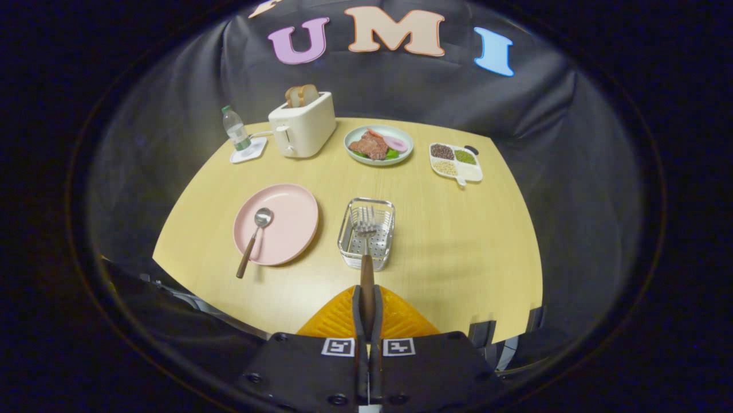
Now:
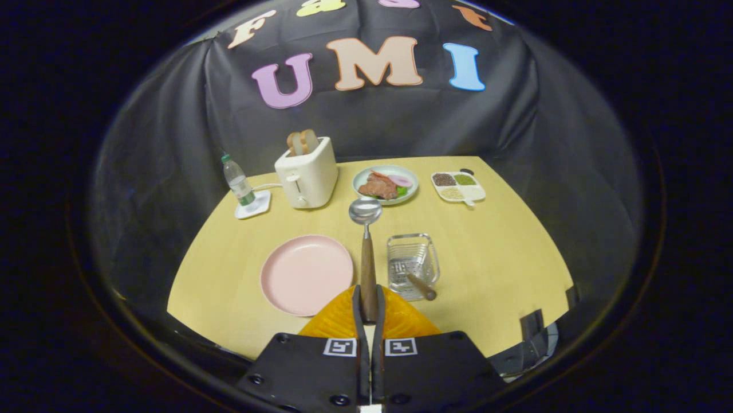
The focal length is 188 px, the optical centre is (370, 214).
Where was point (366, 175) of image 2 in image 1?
[361, 133]
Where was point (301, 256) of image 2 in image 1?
[275, 205]
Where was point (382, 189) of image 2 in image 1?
[371, 148]
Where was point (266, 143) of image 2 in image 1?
[273, 96]
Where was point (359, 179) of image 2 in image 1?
[353, 136]
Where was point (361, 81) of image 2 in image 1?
[376, 45]
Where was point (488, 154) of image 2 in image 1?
[502, 138]
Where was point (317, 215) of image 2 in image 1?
[303, 165]
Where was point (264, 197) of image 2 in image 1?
[259, 143]
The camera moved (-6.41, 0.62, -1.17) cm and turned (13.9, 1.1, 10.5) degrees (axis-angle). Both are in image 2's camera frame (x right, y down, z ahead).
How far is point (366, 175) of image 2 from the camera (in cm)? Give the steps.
Same point in image 1: (361, 133)
Lens distortion: too large to triangulate
Estimated depth ~ 62.4 cm
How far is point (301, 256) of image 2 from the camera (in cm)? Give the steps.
Same point in image 1: (275, 205)
Lens distortion: too large to triangulate
Estimated depth ~ 39.4 cm
